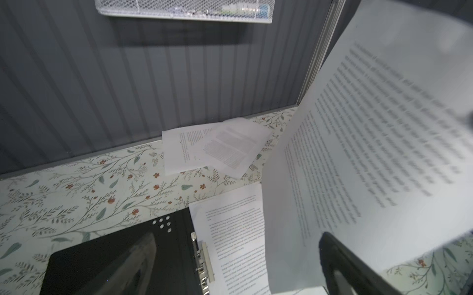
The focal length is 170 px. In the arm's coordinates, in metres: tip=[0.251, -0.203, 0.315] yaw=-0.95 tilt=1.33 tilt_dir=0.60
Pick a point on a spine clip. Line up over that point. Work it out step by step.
Spine clip: pixel (202, 259)
Where the gripper would land: below the image
Gap right in the image ≈ -0.046 m
Gap up in the image ≈ 0.082 m
Image right, in the arm's axes = (cos(yaw), sin(yaw)) = (cos(-0.95), sin(-0.95)) = (0.582, -0.813)
Image up, in the arm's axes = (-sin(yaw), cos(yaw)) = (0.813, 0.582)
Move = gap right · image right + gap up · image up = -0.046 · (0.582, -0.813) + 0.082 · (0.813, 0.582) = (0.040, 0.085) m
New position = tip + move = (0.251, -0.203) + (0.040, 0.085) = (0.291, -0.118) m
Length of the move = √(0.040² + 0.085²) = 0.094 m
Lined up already (within 0.02 m)? 0.094 ≥ 0.02, so no
